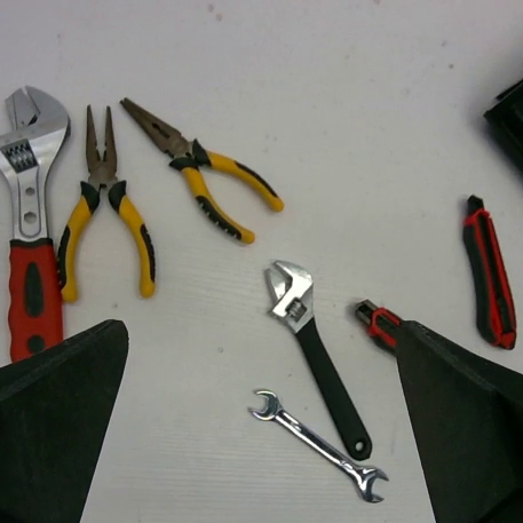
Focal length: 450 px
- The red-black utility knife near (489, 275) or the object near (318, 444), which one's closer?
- The object near (318, 444).
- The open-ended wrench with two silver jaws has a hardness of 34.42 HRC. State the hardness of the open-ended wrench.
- 34.42 HRC
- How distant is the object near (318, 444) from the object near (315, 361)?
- 2.8 inches.
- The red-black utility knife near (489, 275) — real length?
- 6.1 inches.
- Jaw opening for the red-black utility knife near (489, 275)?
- 1.3 inches.
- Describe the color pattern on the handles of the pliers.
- The handles are yellow with black sections.
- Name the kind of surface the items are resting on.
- A flat, whitish surface
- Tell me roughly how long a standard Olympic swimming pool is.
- An Olympic swimming pool is 50 meters long.
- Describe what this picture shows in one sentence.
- Several hand tools, including pliers, wrenches and utility knives, lie spread out on a pale surface, with dark gripper fingers at the lower corners.
